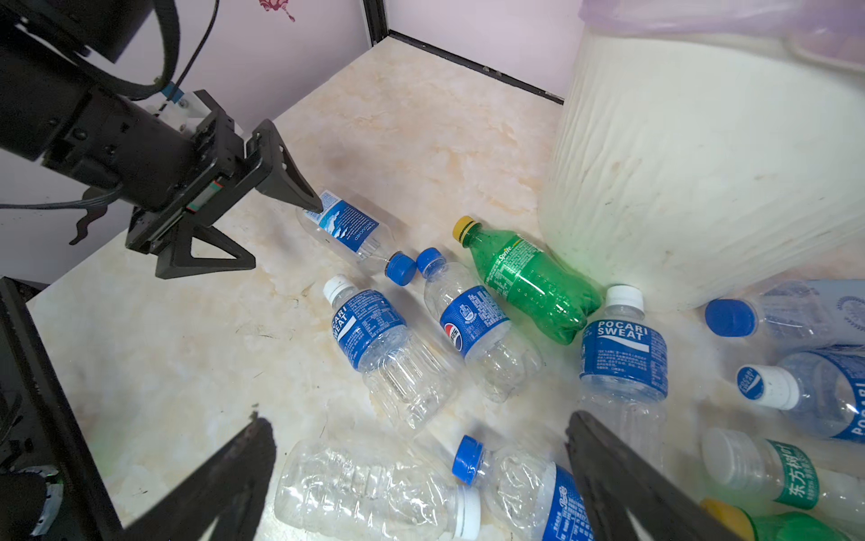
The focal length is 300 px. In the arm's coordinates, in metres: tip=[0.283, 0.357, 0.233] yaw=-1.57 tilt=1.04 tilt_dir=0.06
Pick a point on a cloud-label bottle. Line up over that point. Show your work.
Cloud-label bottle: at (346, 224)
Spot straight below the gripper: (440, 453)
Offset right in the image ~ -0.094 m
Offset up in the image ~ 0.204 m
Image right, in the arm's axes = (cos(yaw), sin(yaw)) = (cos(-1.57), sin(-1.57)) = (0.001, -1.000)
Image up, in the arm's axes = (-sin(yaw), cos(yaw)) = (1.000, 0.001)
Move = offset right * image right + offset up * image up = -0.094 * (0.001, -1.000) + 0.204 * (1.000, 0.001) = (0.204, 0.094) m
Target = tip + move = (0.283, 0.357) + (0.204, 0.094) = (0.487, 0.451) m
Length of the move = sqrt(0.204**2 + 0.094**2) = 0.225 m
Lined up to begin with (within 0.02 m)? 0.225 >= 0.02, so no
